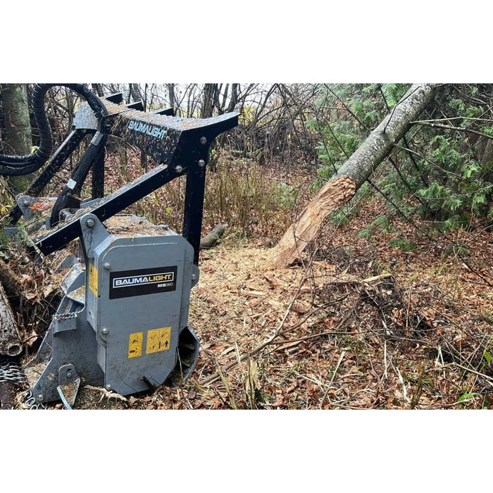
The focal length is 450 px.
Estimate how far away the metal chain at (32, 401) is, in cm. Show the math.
Edge pixels: (25, 390), (45, 409)
Physical size ≈ 13.2 cm
Size in pixels = sqrt((45 - 25)^2 + (409 - 390)^2) = 28 px
Distance = focal length * physical size / size in pixels = 450 * 13.2 / 28 = 212.1 cm
